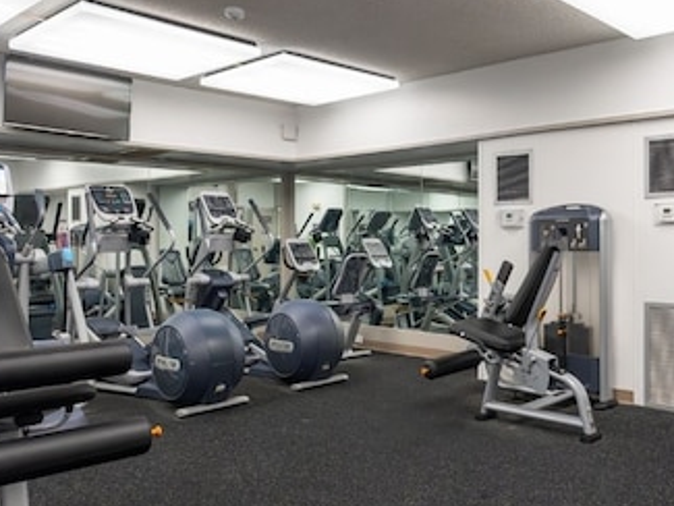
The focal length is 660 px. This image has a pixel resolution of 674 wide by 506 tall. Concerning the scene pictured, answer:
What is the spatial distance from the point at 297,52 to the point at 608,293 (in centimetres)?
295

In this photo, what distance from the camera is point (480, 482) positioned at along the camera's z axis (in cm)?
318

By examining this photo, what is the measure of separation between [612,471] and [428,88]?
378 cm

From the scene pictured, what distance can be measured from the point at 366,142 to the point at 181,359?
2.90 meters

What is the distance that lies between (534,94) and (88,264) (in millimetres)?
3798

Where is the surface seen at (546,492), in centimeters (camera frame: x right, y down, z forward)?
(99, 113, 299)

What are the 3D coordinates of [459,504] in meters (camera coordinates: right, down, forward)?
(0.56, 1.13, 2.93)

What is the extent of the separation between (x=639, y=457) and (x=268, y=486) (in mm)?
1951

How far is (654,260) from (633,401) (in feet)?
3.38

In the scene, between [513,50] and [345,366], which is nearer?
[513,50]

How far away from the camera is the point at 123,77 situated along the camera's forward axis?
20.0ft

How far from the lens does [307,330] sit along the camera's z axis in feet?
17.2

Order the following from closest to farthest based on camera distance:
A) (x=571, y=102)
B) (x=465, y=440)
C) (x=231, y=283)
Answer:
(x=465, y=440) < (x=571, y=102) < (x=231, y=283)

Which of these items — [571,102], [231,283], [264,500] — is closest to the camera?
[264,500]

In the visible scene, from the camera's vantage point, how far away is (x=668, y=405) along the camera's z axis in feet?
13.8

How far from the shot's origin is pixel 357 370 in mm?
6035

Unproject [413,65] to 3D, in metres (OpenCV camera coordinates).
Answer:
(0.66, -1.57, 5.45)

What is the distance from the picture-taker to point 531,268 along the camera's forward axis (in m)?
4.17

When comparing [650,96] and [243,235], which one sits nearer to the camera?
[650,96]

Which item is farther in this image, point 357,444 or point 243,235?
point 243,235

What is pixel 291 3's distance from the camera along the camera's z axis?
13.6ft

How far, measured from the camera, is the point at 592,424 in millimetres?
3699

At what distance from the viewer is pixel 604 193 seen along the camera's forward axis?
454cm
